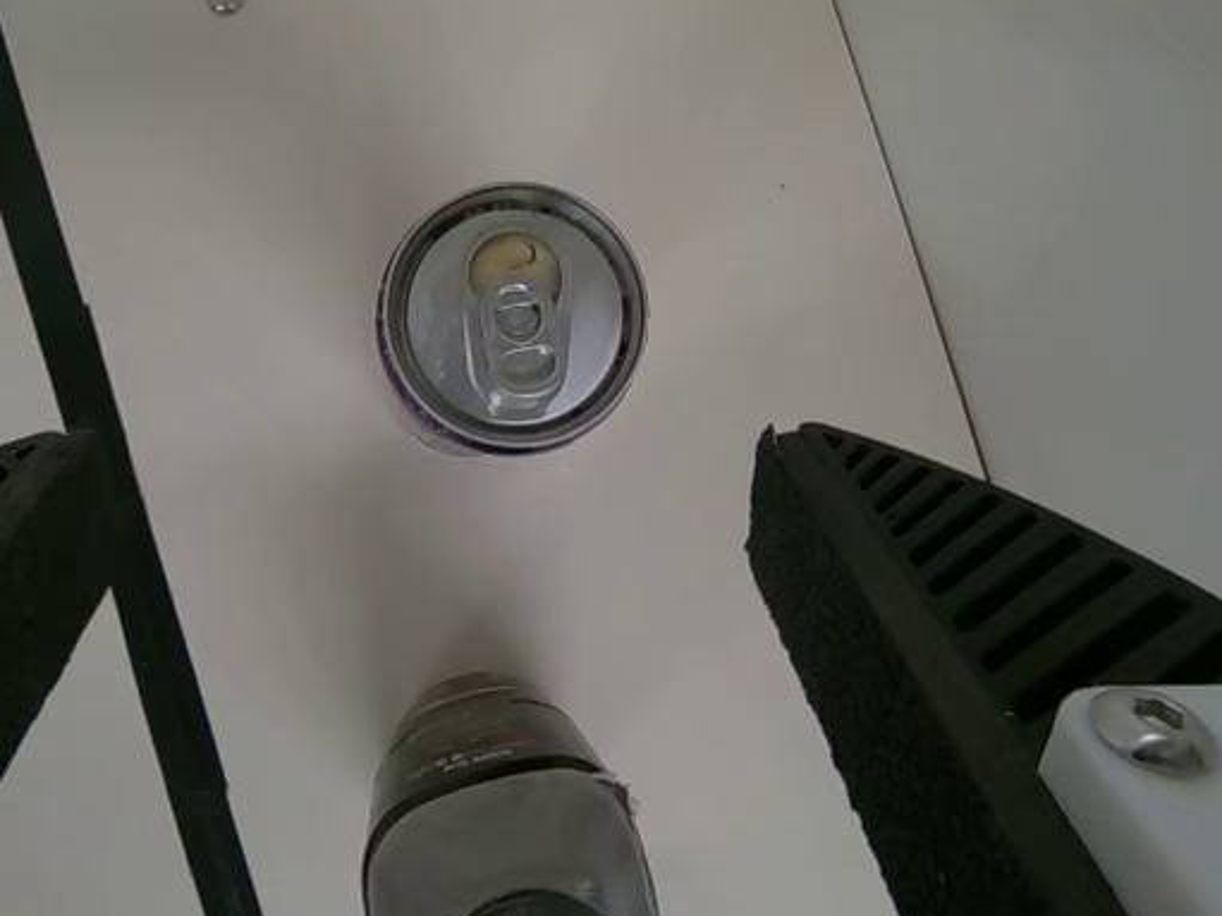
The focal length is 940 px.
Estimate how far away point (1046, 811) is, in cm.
6.1
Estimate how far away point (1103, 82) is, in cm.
25.9
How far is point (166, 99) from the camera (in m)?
0.34
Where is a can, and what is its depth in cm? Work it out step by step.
Position in the image: (510, 304)
Opposite edges: (376, 318), (646, 318)
Span in pixels = 646 − 376 = 270 px
Real span ≈ 5.6 cm
Distance = focal length × real span ÷ span in pixels = 940 × 5.6 ÷ 270 = 19.5 cm
